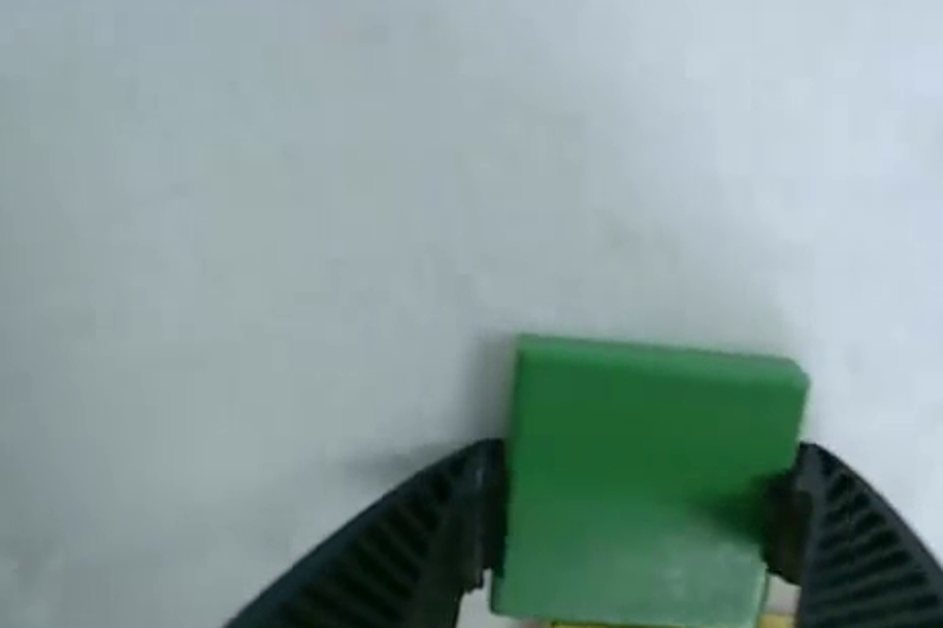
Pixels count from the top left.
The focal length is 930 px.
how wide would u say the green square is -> 3 cm
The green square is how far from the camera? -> 13 cm
